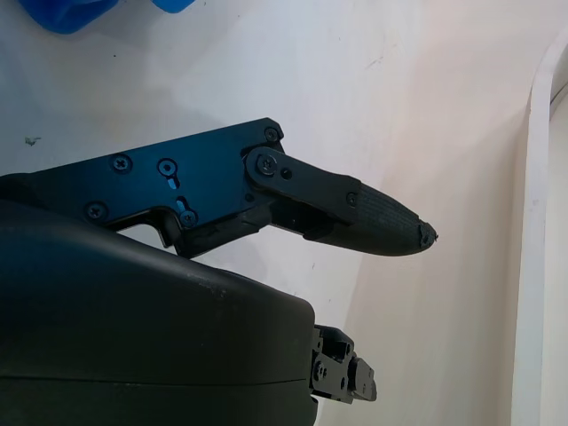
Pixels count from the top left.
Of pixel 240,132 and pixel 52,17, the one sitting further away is pixel 52,17.
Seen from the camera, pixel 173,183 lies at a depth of 75 millimetres.
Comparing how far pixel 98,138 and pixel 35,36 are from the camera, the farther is pixel 98,138.
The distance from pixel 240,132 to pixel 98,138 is 124 millimetres.
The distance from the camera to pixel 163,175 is 75 millimetres.
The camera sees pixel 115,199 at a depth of 70 millimetres.
